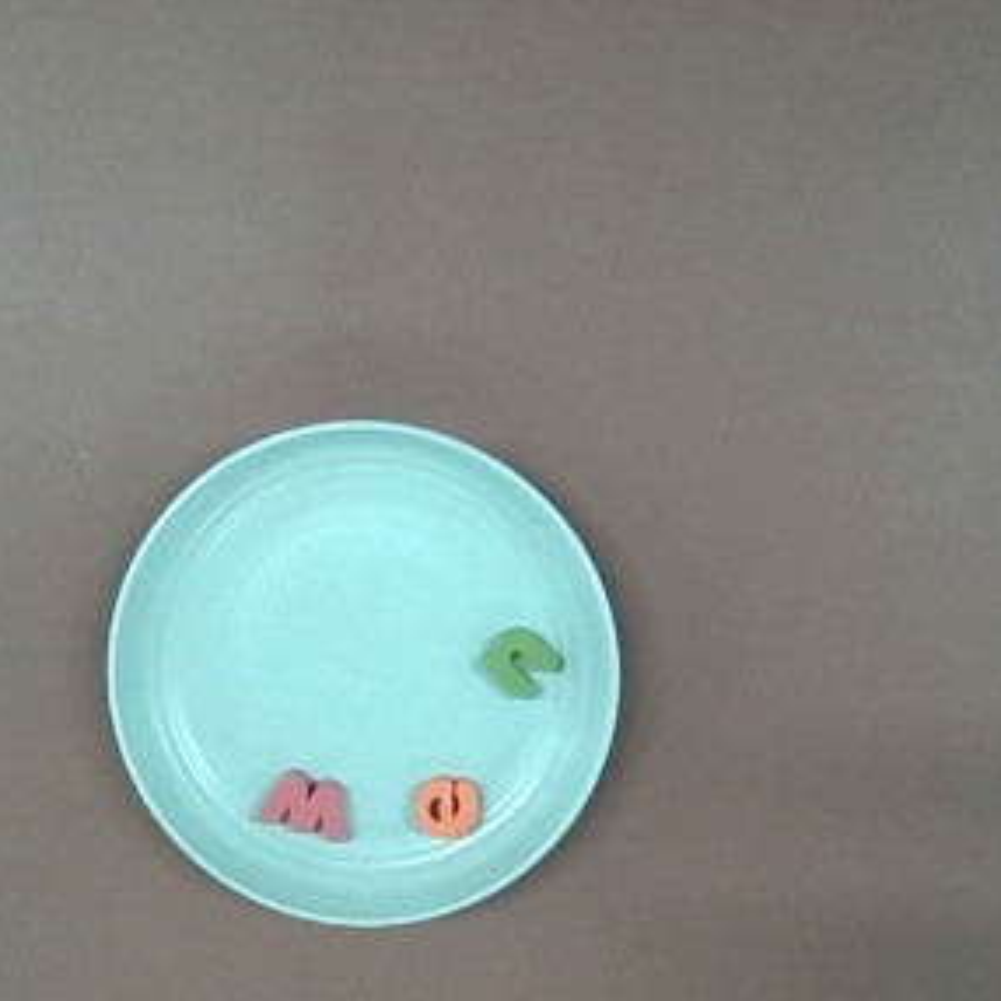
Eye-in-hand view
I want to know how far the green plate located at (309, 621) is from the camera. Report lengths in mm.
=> 540 millimeters
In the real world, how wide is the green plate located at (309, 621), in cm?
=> 19.9 centimeters
